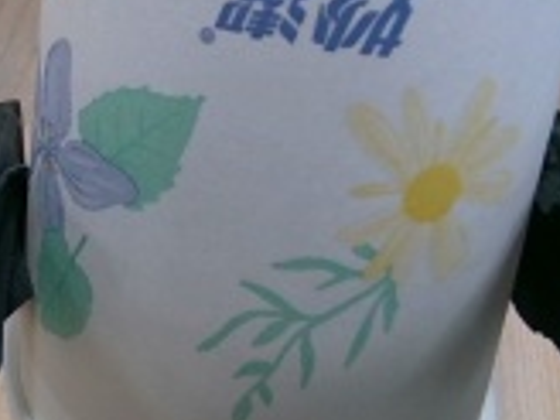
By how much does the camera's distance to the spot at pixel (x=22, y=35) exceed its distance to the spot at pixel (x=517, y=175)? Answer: Estimated 14.4 cm.
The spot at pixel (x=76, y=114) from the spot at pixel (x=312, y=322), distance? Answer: About 3.2 cm apart.
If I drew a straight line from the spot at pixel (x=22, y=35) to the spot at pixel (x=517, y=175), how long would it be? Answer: My estimate is 18.6 cm.
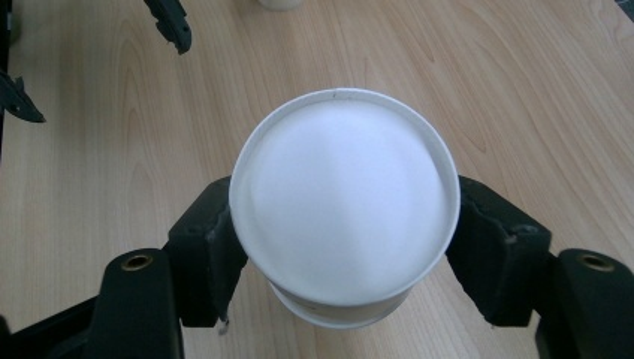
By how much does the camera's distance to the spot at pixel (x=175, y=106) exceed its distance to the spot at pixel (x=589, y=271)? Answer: Estimated 24.1 cm.
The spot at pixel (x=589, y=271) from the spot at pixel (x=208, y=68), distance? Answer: About 32.6 cm apart.
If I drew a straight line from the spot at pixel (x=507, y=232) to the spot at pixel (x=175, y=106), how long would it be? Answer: My estimate is 30.2 cm.
